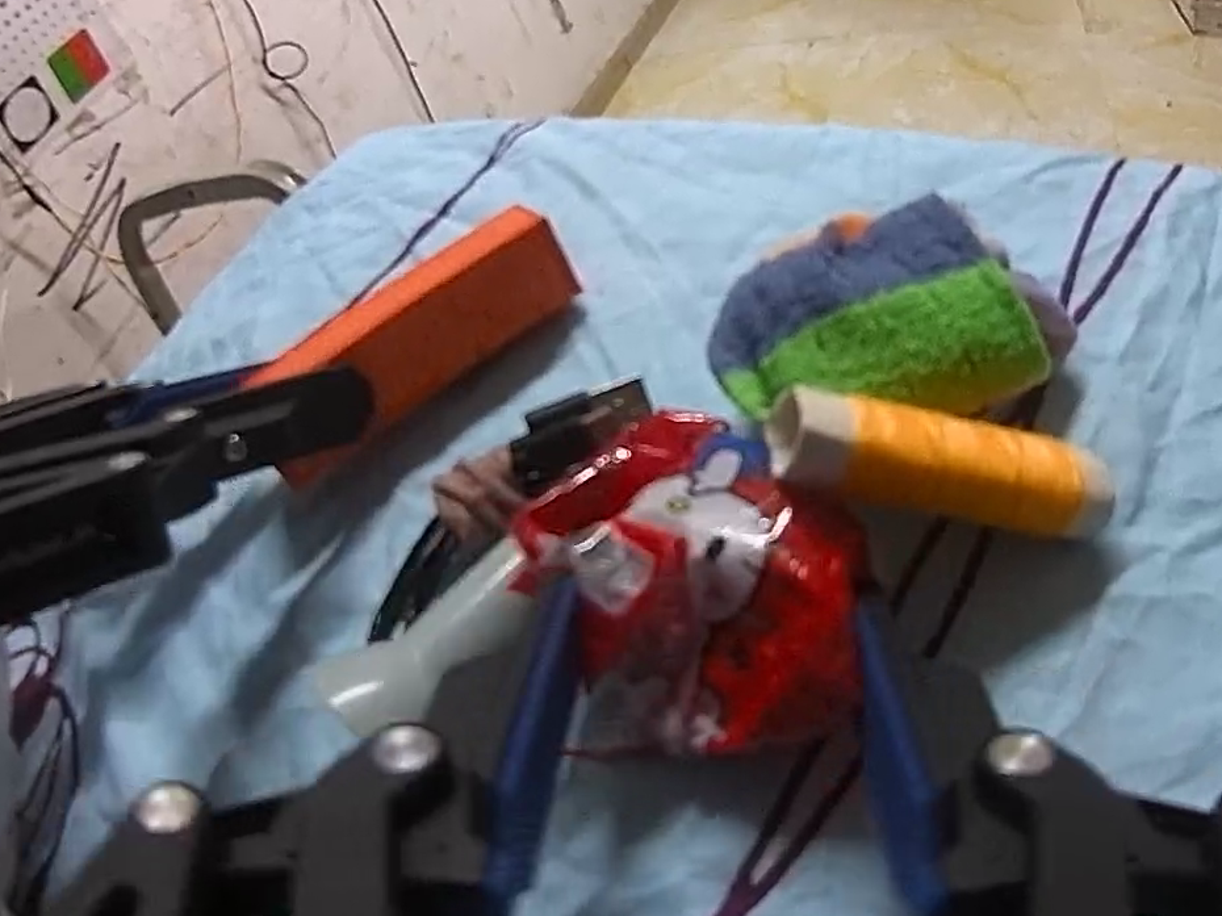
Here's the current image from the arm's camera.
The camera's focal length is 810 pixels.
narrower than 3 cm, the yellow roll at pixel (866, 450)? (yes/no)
Yes
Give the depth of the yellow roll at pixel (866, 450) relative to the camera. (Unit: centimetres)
11.3 cm
